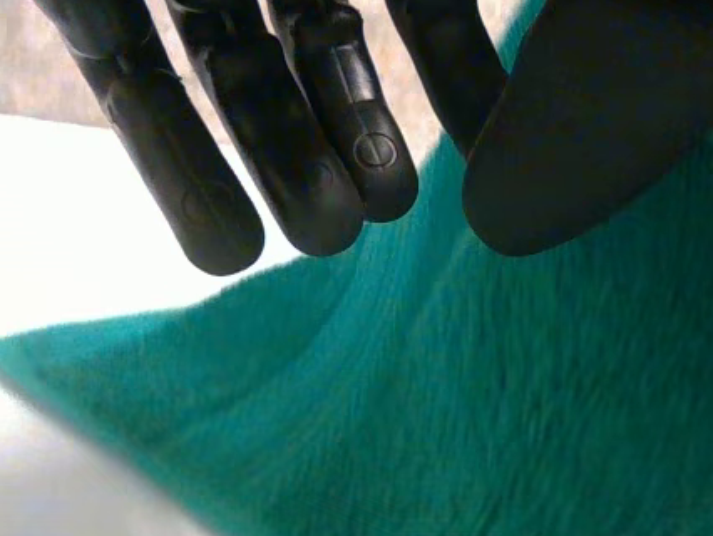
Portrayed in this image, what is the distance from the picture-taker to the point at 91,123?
24.90 inches

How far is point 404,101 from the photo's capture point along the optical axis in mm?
813

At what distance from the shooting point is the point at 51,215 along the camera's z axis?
344 mm

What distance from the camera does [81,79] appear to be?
611 mm

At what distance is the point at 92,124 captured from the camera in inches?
24.93

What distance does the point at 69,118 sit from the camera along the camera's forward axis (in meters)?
0.621

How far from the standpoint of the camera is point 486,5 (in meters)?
0.829

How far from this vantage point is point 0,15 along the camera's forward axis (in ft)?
1.841
